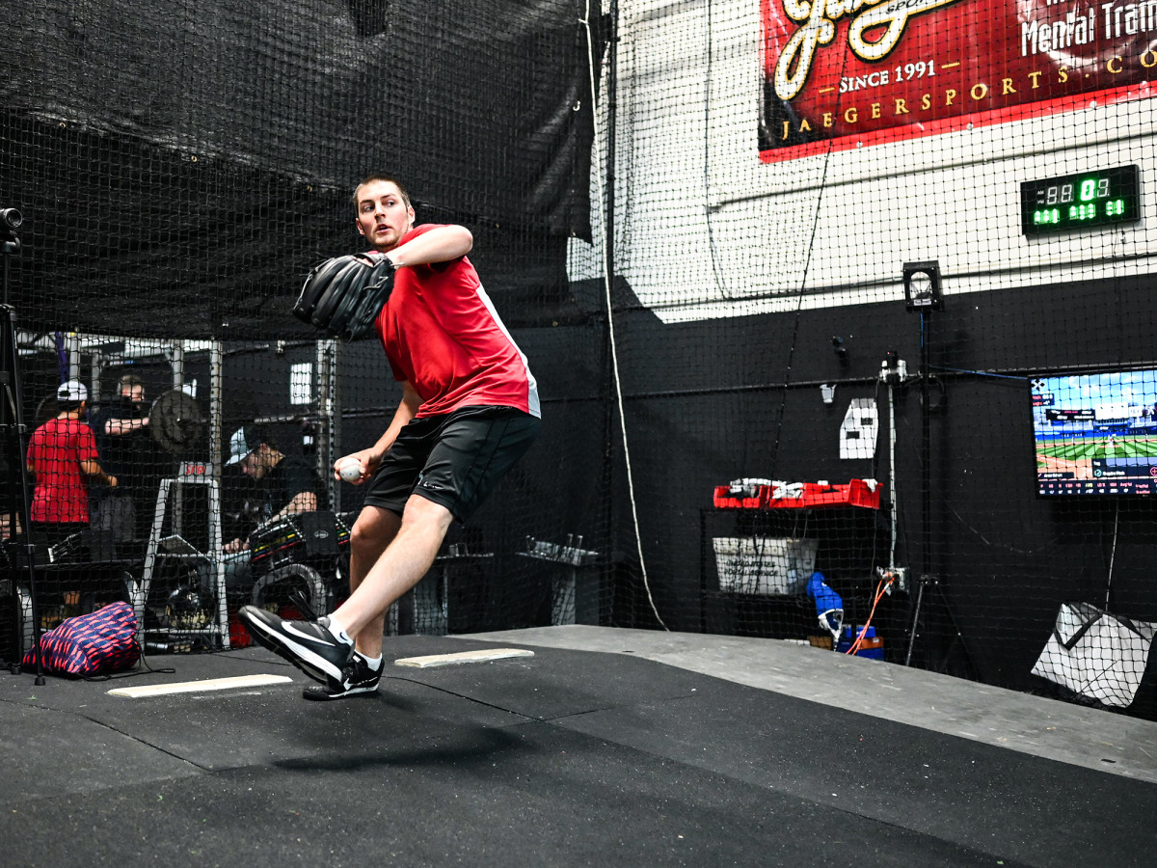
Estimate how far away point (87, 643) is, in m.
3.46
